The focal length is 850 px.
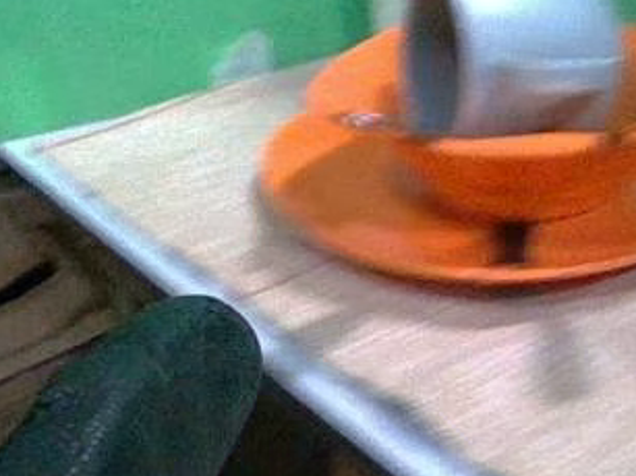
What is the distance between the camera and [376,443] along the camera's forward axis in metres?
0.257

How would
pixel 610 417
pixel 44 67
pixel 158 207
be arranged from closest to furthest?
pixel 610 417 < pixel 158 207 < pixel 44 67

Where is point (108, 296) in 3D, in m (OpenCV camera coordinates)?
(-0.150, 0.044, 0.642)

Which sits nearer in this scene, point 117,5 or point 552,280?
point 552,280

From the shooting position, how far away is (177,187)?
17.10 inches

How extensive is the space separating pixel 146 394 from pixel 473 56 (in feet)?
0.927

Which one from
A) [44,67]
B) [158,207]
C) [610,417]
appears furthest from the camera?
[44,67]

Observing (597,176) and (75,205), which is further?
(75,205)

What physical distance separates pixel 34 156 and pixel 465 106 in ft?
0.859

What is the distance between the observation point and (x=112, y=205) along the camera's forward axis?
0.425 m

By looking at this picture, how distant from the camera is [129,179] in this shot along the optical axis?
44.9cm

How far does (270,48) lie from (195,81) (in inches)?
2.09

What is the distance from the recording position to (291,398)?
29.1cm

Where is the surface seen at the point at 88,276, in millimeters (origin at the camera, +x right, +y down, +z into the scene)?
(-173, 31, 678)

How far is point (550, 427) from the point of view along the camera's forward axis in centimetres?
25.0

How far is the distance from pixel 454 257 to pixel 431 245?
0.013 metres

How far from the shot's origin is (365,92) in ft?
1.279

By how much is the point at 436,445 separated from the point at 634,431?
0.060 meters

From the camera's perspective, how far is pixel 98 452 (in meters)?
0.069

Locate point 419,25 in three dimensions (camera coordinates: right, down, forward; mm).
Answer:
(46, -94, 380)

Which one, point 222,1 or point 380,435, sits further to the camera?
point 222,1

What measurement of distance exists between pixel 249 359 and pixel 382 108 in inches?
11.75

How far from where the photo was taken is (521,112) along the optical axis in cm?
33.4
